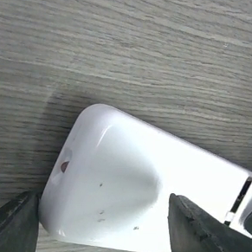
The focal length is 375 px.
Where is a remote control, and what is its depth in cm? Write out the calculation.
Pixel: (130, 179)
Edge pixels: (131, 251), (182, 140)
Apparent size = √((182 − 131)² + (251 − 140)²) = 122 px
Actual size ≈ 5.3 cm
Distance from the camera = focal length × actual size / apparent size = 375 × 5.3 / 122 = 16.3 cm
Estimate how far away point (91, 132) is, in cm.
13.5
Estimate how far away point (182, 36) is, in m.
0.163
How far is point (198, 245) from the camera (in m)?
0.098
